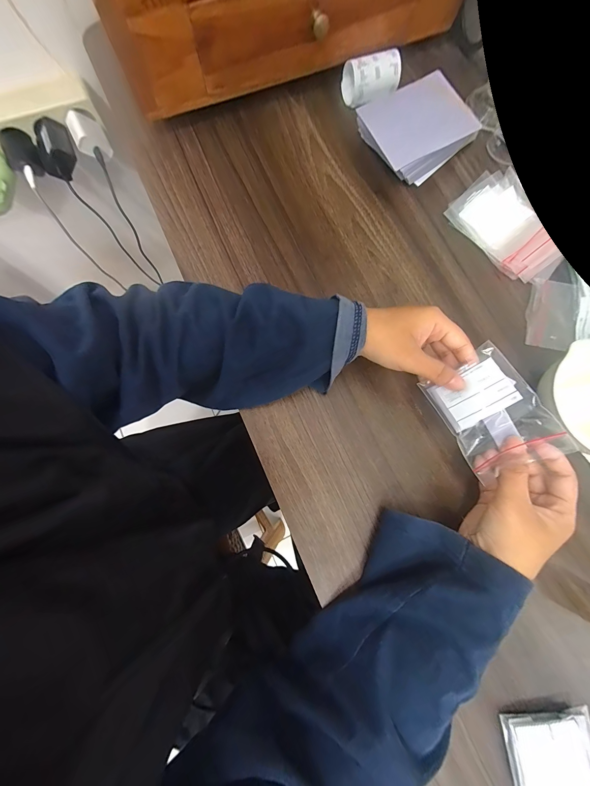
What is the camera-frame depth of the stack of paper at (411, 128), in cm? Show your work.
Edges: (378, 155), (456, 92)
Actual size across the line of sight ≈ 11.1 cm
Size in the image = √((456 − 378)² + (155 − 92)²) = 100 px
Focal length ≈ 300 px
Distance from the camera = focal length × actual size / size in the image = 300 × 11.1 / 100 = 33.3 cm
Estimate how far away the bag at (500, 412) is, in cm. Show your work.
Edges: (491, 343), (560, 451)
Actual size across the line of sight ≈ 10.4 cm
Size in the image = √((560 − 491)² + (451 − 343)²) = 128 px
Distance from the camera = focal length × actual size / size in the image = 300 × 10.4 / 128 = 24.4 cm
